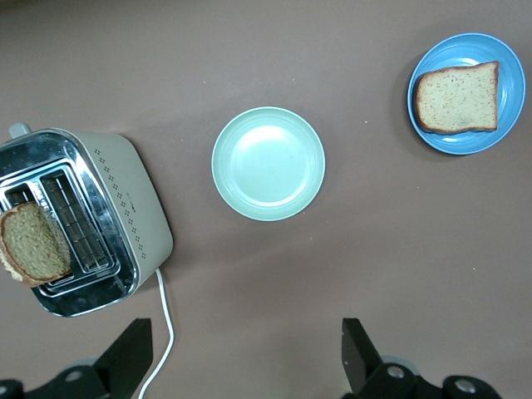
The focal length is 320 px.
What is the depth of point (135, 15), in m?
0.55
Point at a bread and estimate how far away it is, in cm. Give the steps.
Position in the image: (455, 97)
Edge pixels: (413, 101), (496, 96)
Apparent size = sqrt((496 - 413)**2 + (101 - 96)**2) = 83 px
Real size ~ 13.9 cm
Distance = focal length * real size / apparent size = 320 * 13.9 / 83 = 53.6 cm
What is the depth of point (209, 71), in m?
0.56
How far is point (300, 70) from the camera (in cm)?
56.3
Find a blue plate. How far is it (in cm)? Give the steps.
Position in the image: (466, 49)
Edge pixels: (466, 33), (466, 154)
Apparent size = 154 - 33 = 121 px
Real size ~ 20.1 cm
Distance = focal length * real size / apparent size = 320 * 20.1 / 121 = 53.2 cm
